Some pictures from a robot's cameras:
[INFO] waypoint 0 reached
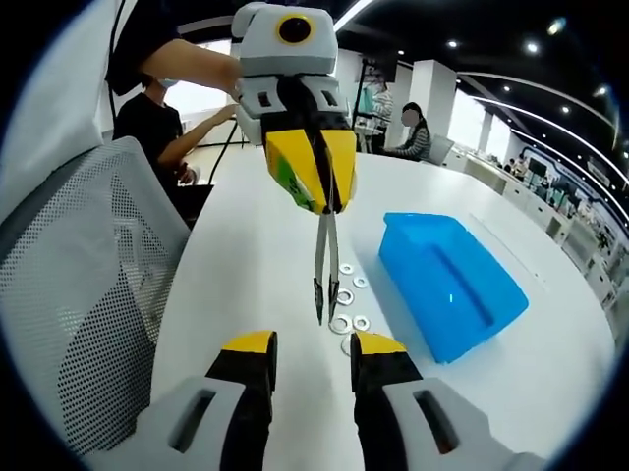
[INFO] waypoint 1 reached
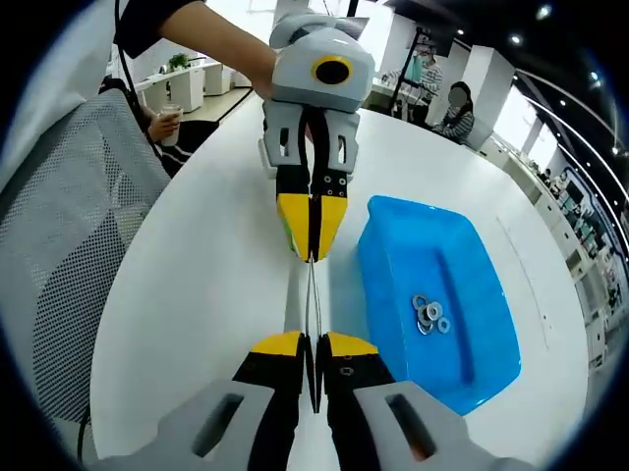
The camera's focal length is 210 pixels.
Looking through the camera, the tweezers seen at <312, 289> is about 16 cm away.
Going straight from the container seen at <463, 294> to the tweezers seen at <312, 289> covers 15 cm.
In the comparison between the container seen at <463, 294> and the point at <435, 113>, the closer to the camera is the container seen at <463, 294>.
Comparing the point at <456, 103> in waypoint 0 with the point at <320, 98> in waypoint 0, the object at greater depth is the point at <456, 103> in waypoint 0.
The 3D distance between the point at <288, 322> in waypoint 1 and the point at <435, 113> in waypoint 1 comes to 457 cm.
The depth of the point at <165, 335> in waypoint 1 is 11 cm.
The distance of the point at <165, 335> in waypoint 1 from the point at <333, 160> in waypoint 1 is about 18 cm.
